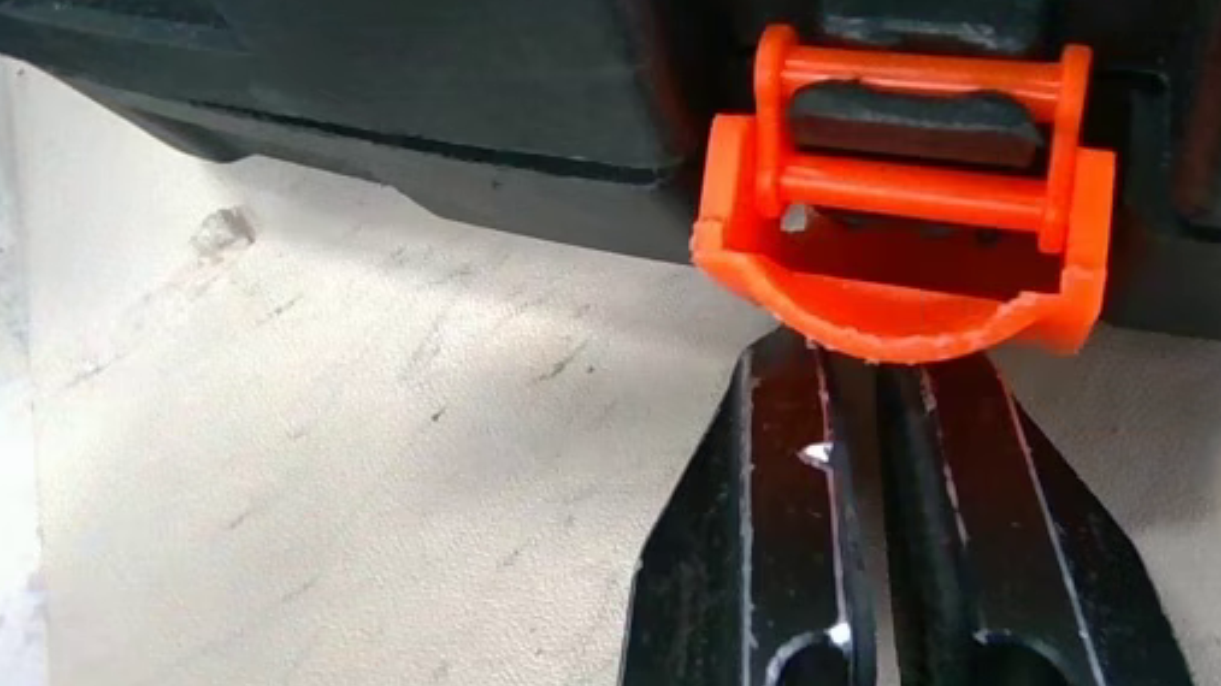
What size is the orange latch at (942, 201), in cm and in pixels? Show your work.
Real size: about 2.7 cm
Edges: (705, 186), (1111, 212)
Size in pixels = sqrt((1111 - 705)^2 + (212 - 186)^2) = 407 px
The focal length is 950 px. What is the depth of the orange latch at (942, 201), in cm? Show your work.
Distance from the camera = focal length * real size / size in pixels = 950 * 2.7 / 407 = 6.3 cm
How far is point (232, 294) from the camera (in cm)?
12.5
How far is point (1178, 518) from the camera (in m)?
0.09
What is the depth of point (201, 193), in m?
0.13
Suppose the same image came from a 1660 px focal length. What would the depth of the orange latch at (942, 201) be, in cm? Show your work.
Distance from the camera = focal length * real size / size in pixels = 1660 * 2.7 / 407 = 11.0 cm
